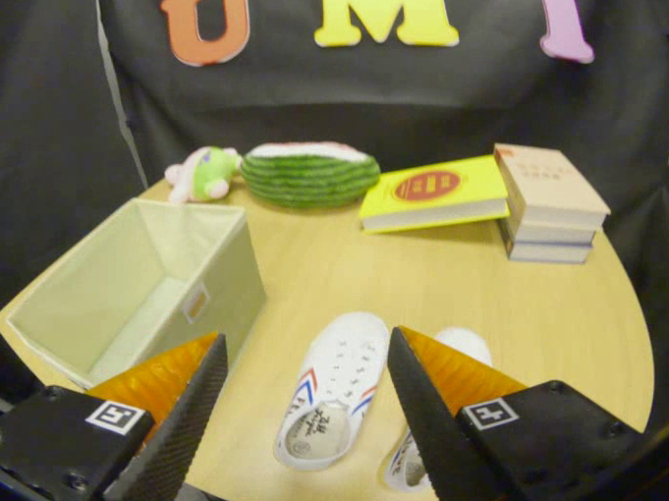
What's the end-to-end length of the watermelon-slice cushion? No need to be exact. 11 inches.
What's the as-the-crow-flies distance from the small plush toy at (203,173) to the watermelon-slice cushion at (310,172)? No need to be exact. 10 inches.
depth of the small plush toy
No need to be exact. 27 inches.
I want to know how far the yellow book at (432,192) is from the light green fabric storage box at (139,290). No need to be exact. 21 inches.
